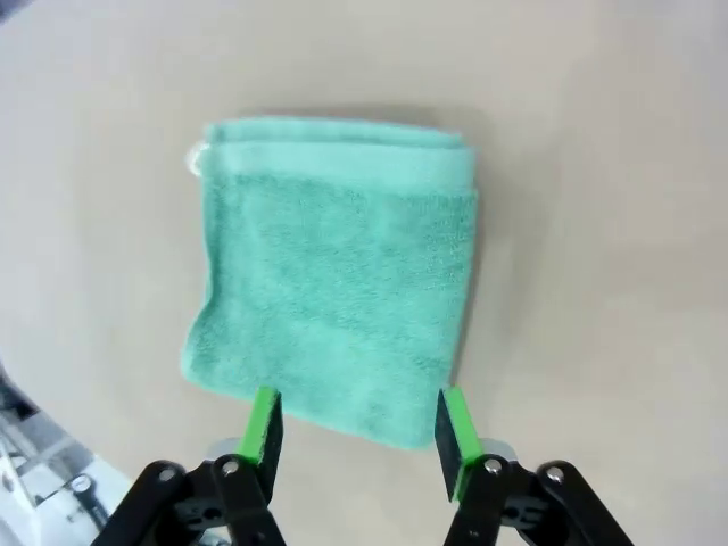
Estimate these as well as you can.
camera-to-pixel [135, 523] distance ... 70 mm.
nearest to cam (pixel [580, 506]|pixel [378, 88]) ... Pixel [580, 506].
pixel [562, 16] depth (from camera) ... 168 mm.
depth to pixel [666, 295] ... 186 mm.
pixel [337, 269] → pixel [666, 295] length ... 189 mm.
